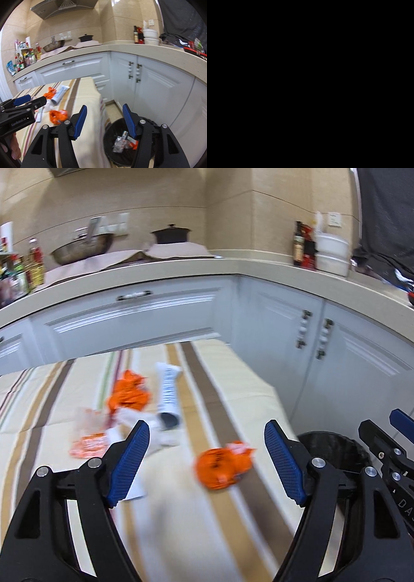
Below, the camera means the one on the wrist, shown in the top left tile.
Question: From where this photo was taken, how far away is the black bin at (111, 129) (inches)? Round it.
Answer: around 14 in

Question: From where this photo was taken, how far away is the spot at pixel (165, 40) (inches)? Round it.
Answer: around 21 in

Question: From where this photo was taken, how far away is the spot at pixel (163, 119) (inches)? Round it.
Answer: around 12 in

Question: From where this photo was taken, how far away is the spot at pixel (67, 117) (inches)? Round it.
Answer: around 8 in

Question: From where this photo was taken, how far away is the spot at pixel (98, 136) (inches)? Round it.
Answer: around 7 in

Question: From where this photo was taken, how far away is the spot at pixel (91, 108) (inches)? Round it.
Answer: around 9 in

